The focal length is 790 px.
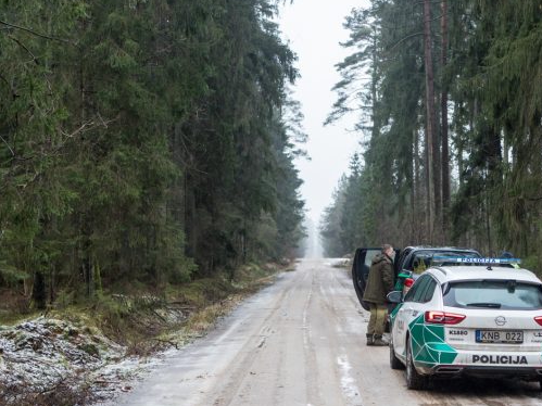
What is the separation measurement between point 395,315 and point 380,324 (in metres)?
3.57

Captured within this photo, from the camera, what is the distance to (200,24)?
21721 millimetres

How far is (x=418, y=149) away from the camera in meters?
55.6

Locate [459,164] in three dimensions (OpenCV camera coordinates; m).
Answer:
(8.28, -1.69, 33.97)

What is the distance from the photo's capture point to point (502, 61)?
57.8ft

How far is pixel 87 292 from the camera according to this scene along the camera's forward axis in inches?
767

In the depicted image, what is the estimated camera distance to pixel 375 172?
49.2 metres

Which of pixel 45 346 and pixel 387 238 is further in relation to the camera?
pixel 387 238

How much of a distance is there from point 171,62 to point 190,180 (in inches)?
388

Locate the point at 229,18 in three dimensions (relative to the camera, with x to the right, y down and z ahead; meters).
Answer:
(-1.57, -7.06, 30.14)

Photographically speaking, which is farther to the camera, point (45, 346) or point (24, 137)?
point (45, 346)

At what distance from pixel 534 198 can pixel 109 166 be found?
997cm

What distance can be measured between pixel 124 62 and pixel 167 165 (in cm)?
289

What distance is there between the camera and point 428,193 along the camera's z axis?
3974 cm

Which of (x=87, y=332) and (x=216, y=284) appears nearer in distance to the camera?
(x=87, y=332)

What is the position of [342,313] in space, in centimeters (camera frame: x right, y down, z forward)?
(219, 335, 2386)

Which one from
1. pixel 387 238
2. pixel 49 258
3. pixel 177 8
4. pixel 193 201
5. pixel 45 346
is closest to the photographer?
pixel 45 346

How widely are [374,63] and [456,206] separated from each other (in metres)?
24.2

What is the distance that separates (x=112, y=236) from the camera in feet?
62.7

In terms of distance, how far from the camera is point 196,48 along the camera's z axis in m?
22.7

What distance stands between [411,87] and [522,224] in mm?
23191

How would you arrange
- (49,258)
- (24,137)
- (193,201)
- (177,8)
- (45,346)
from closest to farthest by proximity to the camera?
1. (24,137)
2. (45,346)
3. (49,258)
4. (177,8)
5. (193,201)

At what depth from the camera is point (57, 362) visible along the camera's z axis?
1252 cm
